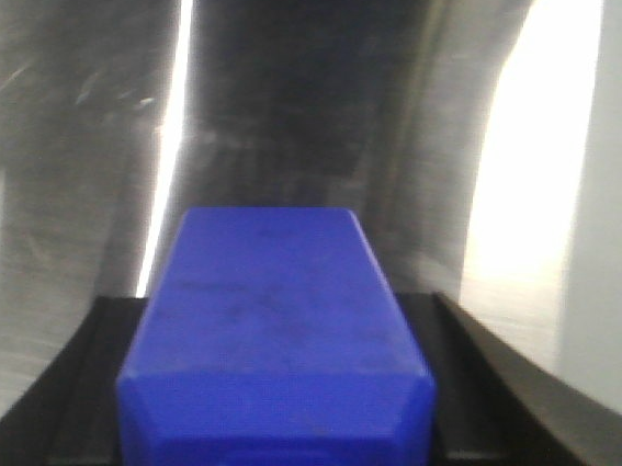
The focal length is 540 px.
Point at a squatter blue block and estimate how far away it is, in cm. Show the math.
Position in the image: (274, 355)
Edge pixels: (135, 336), (411, 336)
Span in the image = 411 - 135 = 276 px
Real span ≈ 3.9 cm
Distance from the camera = focal length × real span / span in the image = 540 × 3.9 / 276 = 7.6 cm
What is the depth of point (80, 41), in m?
0.26
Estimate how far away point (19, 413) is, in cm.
7.7
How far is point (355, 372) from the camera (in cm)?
7.0
